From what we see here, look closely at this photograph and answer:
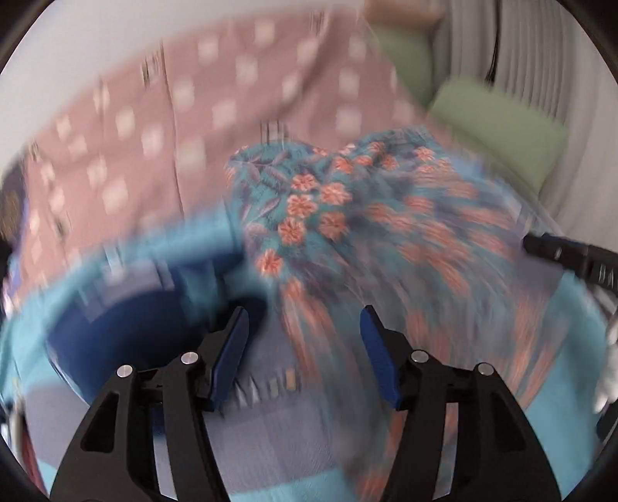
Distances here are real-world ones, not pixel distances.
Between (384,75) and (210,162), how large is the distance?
648 mm

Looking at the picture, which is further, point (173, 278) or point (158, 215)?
point (158, 215)

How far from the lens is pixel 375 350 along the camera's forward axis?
0.087 meters

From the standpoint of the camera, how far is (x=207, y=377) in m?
0.065

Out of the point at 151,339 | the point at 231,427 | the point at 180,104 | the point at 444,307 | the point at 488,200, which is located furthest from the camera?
the point at 180,104

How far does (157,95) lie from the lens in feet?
1.609

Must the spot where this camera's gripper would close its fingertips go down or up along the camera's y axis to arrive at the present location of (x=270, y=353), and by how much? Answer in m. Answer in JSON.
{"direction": "down", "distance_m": 0.051}

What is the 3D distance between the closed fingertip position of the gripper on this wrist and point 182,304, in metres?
0.084

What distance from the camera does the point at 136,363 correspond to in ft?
0.300

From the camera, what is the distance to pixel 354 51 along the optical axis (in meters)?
0.588

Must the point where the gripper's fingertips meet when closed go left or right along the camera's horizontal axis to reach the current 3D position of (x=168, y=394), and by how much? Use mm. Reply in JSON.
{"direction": "left", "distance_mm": 41}

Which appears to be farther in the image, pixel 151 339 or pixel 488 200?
pixel 488 200

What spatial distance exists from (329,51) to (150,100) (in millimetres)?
583

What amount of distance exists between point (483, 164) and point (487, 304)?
0.406 metres

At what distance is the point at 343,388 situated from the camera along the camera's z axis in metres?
0.143

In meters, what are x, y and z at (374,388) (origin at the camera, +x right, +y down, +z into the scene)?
(0.046, 0.094, 0.138)

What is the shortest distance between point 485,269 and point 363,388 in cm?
18.1

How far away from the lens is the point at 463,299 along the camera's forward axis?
0.180 meters

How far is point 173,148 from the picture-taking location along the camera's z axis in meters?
0.443

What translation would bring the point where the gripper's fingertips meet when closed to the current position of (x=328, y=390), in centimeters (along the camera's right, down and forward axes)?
(1.5, 6.2, 1.4)

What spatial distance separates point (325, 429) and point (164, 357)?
0.110m

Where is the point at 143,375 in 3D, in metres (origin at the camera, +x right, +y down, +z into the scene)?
(-0.059, 0.045, 0.062)

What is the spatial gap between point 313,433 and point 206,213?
14.30 inches

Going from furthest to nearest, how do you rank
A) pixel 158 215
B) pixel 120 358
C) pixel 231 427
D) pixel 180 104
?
pixel 180 104, pixel 158 215, pixel 231 427, pixel 120 358

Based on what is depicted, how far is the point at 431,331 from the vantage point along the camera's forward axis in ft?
0.534

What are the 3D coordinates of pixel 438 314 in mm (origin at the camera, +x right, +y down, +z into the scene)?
(111, 54, 173)

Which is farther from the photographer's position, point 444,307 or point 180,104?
point 180,104
